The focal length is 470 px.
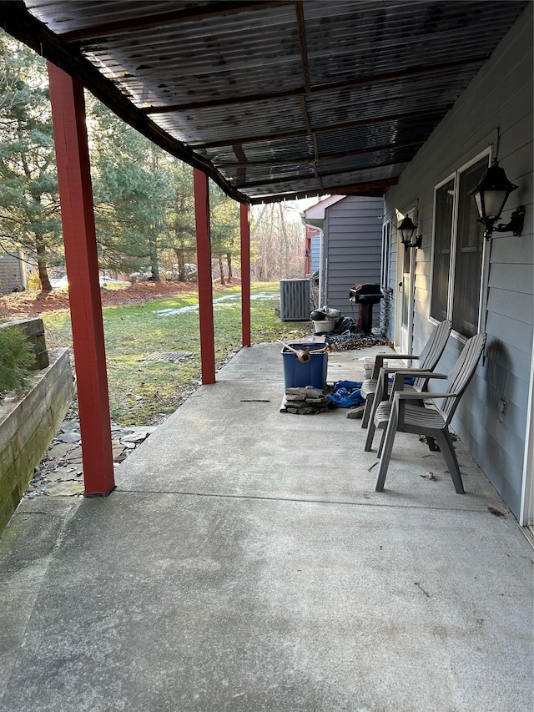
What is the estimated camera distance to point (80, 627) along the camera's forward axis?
6.12 ft

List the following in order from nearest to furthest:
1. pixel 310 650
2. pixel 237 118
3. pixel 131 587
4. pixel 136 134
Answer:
pixel 310 650, pixel 131 587, pixel 237 118, pixel 136 134

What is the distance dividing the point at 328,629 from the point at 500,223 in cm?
238

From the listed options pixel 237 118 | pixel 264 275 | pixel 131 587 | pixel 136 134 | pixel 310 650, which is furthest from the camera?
pixel 264 275

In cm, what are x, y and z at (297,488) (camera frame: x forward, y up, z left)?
(296, -84, -19)

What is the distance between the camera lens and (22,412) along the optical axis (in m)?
3.32

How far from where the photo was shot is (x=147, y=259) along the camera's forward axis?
579 inches

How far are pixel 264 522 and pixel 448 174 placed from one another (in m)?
3.36

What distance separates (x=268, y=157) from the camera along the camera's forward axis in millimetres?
4652

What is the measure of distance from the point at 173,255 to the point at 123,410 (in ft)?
58.1

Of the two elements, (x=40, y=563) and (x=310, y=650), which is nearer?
(x=310, y=650)

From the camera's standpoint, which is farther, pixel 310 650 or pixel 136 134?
pixel 136 134

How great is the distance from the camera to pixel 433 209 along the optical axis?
4.78 meters

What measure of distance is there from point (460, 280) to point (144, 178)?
11.0m

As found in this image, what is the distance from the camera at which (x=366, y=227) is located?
9797mm

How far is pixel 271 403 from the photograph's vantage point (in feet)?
15.9

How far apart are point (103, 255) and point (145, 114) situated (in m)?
11.3

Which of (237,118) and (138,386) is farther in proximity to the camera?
(138,386)

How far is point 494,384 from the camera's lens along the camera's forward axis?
288 cm

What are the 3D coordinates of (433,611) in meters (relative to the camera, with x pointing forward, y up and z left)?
(1.90, -1.04, -0.67)

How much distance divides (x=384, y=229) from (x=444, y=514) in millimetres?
7389

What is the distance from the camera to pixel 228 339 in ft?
30.4

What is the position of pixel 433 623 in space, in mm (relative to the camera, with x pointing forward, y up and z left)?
(1834, -1047, -651)
